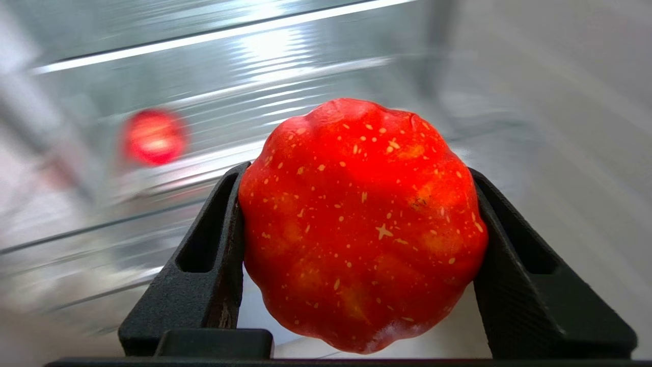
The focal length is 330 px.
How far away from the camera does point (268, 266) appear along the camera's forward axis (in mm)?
89

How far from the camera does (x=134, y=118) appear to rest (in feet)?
1.503

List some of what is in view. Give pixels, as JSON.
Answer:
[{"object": "red fruit", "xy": [361, 225]}]
